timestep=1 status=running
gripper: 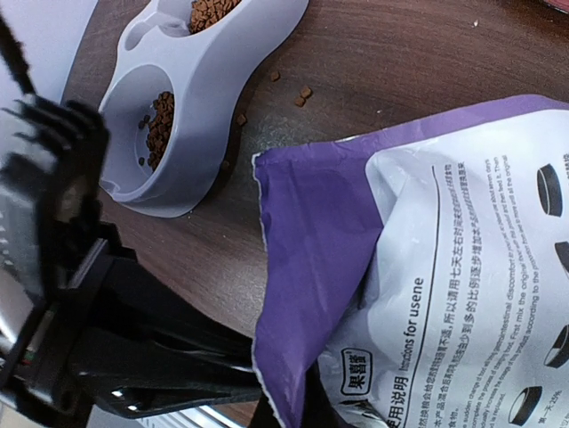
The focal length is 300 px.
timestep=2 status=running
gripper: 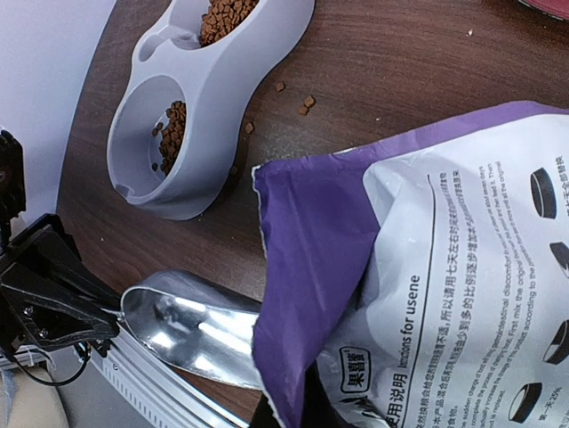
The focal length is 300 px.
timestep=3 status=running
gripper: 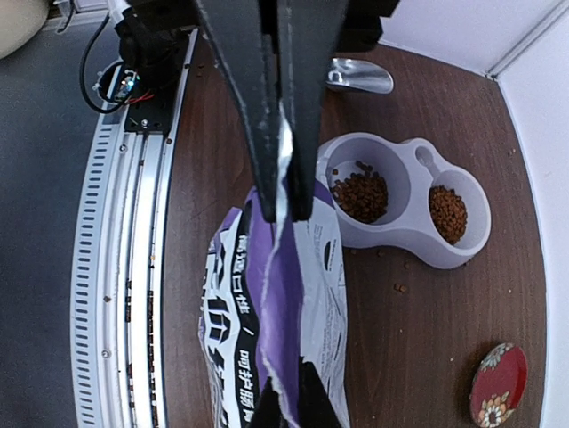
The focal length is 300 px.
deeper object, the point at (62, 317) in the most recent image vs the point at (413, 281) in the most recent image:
The point at (413, 281) in the most recent image.
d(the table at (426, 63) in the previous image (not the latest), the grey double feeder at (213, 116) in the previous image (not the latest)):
18.3 centimetres.
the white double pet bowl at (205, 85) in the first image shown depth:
22.1 centimetres.
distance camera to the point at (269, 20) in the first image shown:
21.1 centimetres.
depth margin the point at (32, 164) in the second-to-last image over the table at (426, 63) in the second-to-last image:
21.5 centimetres.
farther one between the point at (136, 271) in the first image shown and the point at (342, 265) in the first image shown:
The point at (136, 271) in the first image shown.
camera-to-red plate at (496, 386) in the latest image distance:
37.5 centimetres.
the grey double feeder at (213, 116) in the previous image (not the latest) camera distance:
24.6 centimetres.
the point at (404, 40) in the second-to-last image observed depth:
21.0 centimetres.
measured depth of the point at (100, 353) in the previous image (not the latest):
37.1 centimetres.
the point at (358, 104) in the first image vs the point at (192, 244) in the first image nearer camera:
The point at (358, 104) in the first image.
